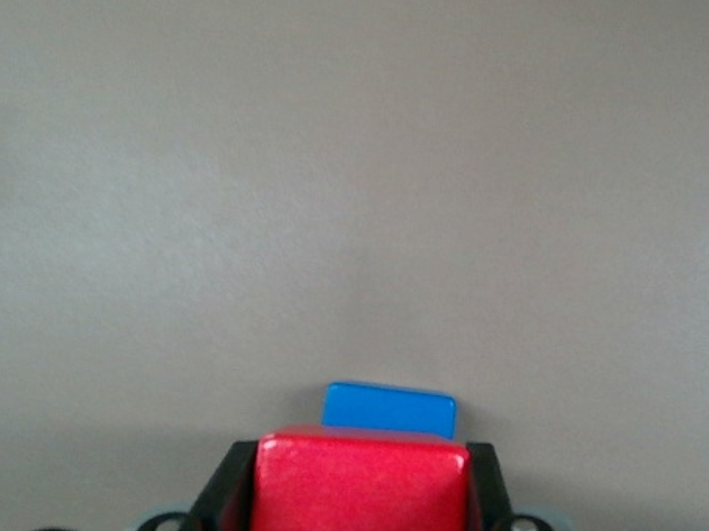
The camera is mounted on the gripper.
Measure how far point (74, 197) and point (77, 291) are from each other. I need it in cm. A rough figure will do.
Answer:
About 5 centimetres
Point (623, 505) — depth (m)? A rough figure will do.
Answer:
About 0.25 metres
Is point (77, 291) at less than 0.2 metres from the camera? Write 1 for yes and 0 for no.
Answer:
0
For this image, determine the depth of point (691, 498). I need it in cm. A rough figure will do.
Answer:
About 25 centimetres
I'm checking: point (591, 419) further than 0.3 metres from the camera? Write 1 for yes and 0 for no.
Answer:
0
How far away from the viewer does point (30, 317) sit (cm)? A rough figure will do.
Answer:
About 29 centimetres
